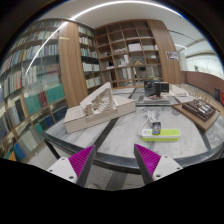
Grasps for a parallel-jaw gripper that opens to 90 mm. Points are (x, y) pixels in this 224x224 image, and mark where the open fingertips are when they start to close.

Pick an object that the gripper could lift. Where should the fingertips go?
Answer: [[149, 127], [163, 128]]

